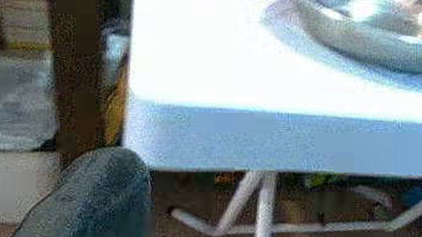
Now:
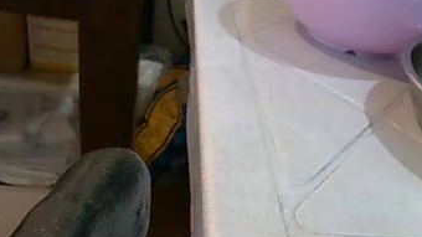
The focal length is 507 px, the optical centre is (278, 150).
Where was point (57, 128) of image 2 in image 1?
[34, 98]
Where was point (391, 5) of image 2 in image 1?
out of view
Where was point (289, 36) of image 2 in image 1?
out of view
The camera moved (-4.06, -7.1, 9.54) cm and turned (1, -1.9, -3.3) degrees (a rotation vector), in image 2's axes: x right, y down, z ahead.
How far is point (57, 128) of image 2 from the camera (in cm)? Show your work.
In image 1: (34, 98)
Lens distortion: small
Corrected for the turn = (34, 98) rotated by (-1, 1.9, 3.3) degrees = (58, 94)
Parallax in y = 94 - 128 = -34 px
Pixels from centre = 94 - 150 = -56 px
Depth = (focal length * move down - pixels from centre * move ahead) / parallax = (507 * (-7.1) - (-56) * 9.54) / (-34) = (-3599.7 - (-534.24)) / (-34) = -3065.46 / (-34) = 90.2 cm
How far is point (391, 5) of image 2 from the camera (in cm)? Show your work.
In image 1: out of view, so can't triangulate
Estimated depth: about 29.2 cm
